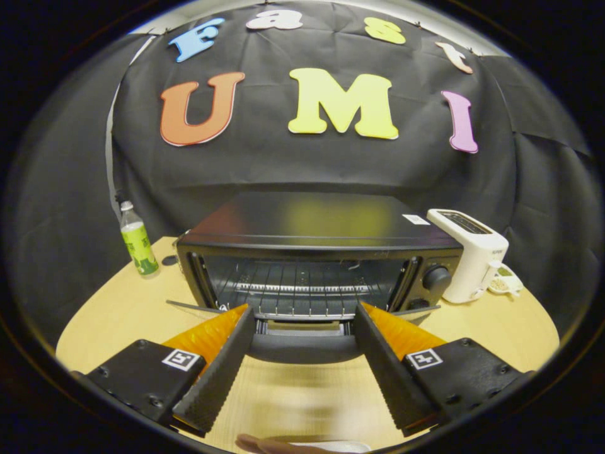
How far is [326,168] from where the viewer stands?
1.827 feet

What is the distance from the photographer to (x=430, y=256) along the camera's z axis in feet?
0.587

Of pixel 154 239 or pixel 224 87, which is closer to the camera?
pixel 224 87

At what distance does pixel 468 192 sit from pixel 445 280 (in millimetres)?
674

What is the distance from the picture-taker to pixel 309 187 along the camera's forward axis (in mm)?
572

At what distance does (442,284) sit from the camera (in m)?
0.173

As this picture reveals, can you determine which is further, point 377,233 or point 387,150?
point 387,150

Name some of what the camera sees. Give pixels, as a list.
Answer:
- light wood table (483, 328)

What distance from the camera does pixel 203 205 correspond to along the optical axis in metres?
0.586

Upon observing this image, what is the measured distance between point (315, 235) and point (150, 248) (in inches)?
16.64

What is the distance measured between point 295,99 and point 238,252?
1.848 ft

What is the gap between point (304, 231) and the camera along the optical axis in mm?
215

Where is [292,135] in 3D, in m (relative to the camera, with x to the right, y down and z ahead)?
(-0.031, -0.300, 0.527)

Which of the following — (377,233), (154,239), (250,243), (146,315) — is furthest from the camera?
(154,239)

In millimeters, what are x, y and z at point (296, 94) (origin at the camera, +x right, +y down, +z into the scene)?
(-20, -461, 488)

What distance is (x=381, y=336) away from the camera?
91mm

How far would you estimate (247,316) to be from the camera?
5.00 inches

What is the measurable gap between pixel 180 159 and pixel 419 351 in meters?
0.721
